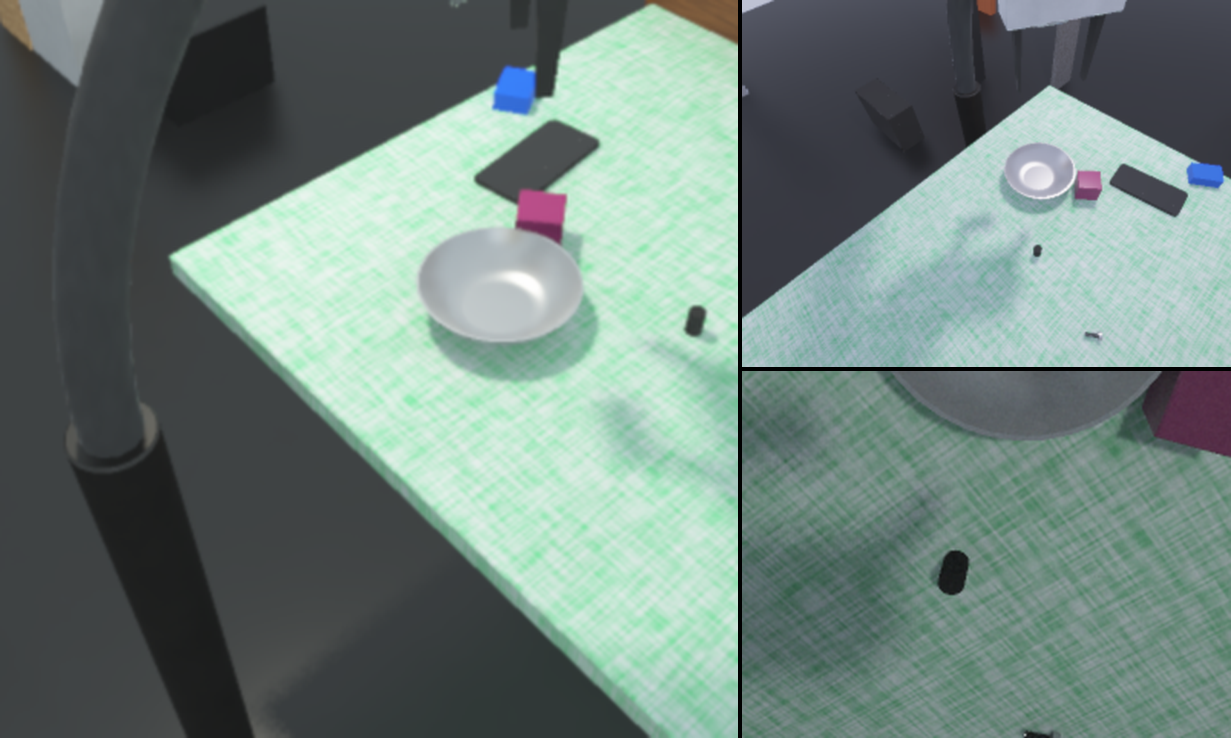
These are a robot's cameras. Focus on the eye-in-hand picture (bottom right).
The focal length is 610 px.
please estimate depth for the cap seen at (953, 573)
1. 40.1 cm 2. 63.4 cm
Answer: 1. 40.1 cm
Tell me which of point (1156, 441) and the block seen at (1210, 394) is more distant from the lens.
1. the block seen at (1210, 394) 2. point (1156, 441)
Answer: 2. point (1156, 441)
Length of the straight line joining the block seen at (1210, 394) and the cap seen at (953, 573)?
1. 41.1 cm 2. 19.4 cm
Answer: 2. 19.4 cm
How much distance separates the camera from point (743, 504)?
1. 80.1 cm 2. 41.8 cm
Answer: 2. 41.8 cm
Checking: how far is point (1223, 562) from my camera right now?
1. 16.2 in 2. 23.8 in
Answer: 1. 16.2 in
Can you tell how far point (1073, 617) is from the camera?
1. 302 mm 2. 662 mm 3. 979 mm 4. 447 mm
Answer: 4. 447 mm
